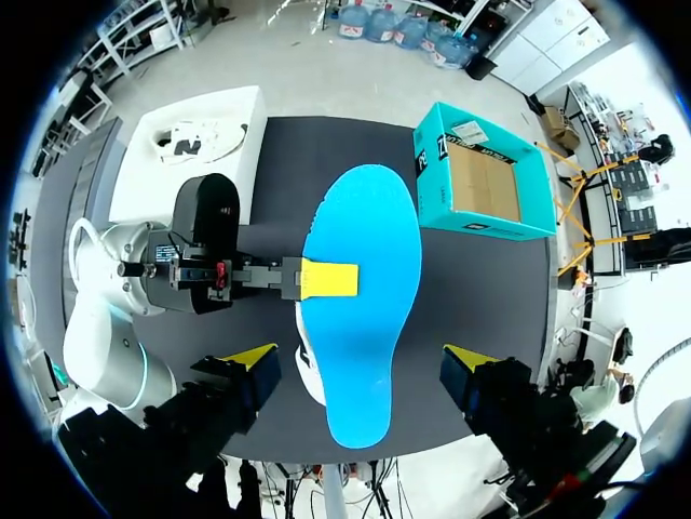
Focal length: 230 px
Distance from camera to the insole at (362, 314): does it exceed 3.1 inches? yes
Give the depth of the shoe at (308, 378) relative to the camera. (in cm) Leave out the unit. 44
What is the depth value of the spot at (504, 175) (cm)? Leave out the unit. 61
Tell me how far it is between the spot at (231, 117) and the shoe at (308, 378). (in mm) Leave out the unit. 647
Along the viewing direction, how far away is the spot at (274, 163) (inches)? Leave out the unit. 19
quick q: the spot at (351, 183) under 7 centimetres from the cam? no
